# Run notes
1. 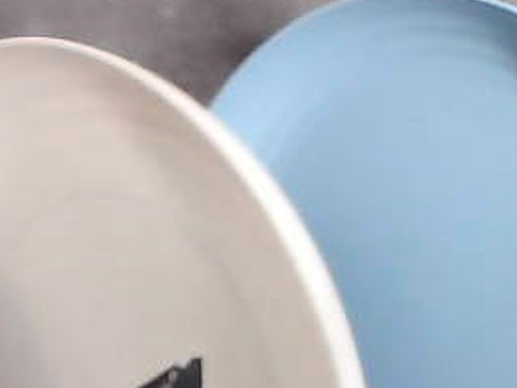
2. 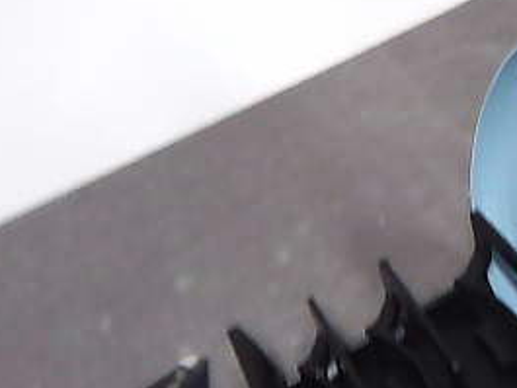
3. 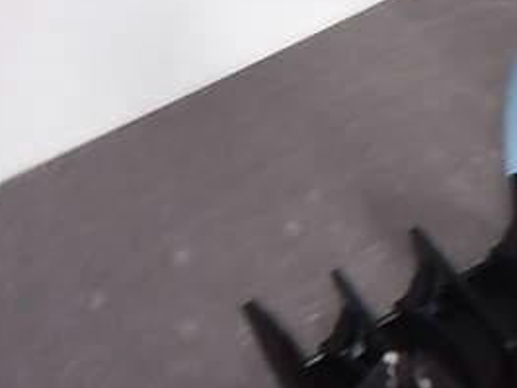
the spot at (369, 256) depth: 23.4 inches
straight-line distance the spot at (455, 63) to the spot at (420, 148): 4.3 inches
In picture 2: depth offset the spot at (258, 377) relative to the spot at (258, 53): -13.9 inches
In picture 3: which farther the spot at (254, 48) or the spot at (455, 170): the spot at (254, 48)
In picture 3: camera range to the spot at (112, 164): 30.6 inches
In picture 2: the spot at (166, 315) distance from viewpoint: 27.7 inches
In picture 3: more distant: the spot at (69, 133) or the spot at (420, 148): the spot at (69, 133)
